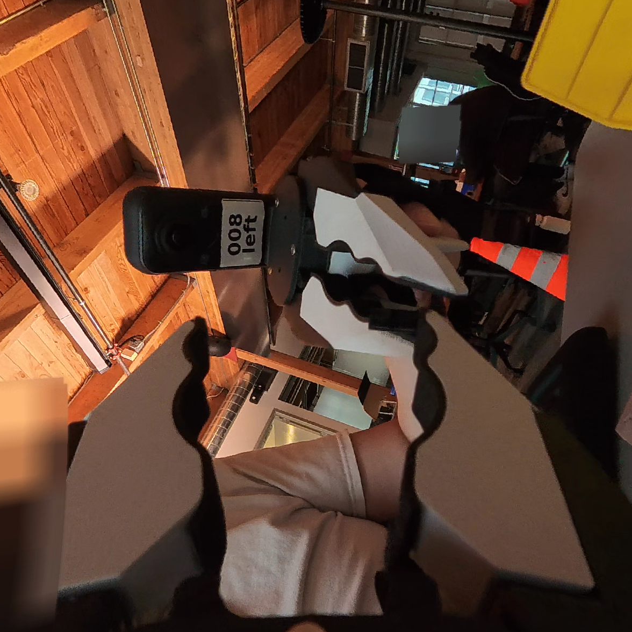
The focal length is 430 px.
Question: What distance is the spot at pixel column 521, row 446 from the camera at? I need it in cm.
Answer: Around 8.1cm.

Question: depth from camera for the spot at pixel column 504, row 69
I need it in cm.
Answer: Around 310.0cm.

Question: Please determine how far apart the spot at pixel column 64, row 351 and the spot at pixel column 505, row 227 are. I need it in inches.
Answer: Around 136.8in.

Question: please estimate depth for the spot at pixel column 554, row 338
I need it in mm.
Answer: Around 2624mm.

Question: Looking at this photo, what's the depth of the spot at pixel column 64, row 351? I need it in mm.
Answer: Around 3603mm.

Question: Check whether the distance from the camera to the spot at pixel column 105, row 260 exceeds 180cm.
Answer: Yes.

